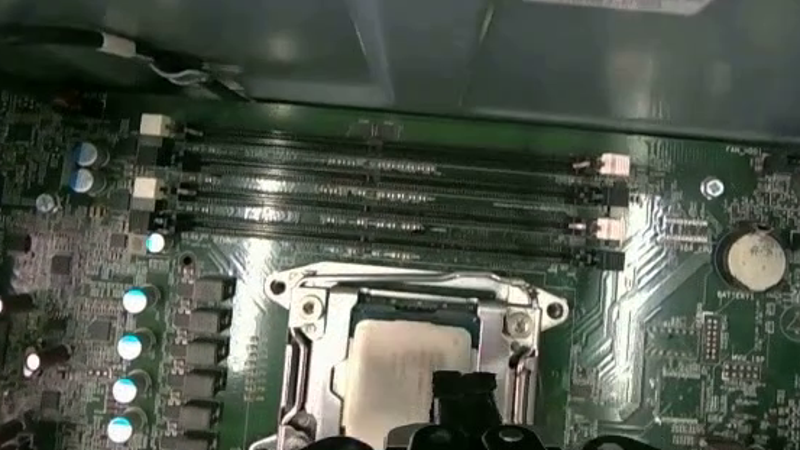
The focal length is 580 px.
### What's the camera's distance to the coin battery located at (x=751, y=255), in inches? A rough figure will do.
8 inches

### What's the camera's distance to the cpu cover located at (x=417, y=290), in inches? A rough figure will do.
8 inches

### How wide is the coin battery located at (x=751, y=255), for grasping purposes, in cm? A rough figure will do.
2 centimetres

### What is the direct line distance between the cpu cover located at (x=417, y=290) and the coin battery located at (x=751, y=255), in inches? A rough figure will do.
4 inches

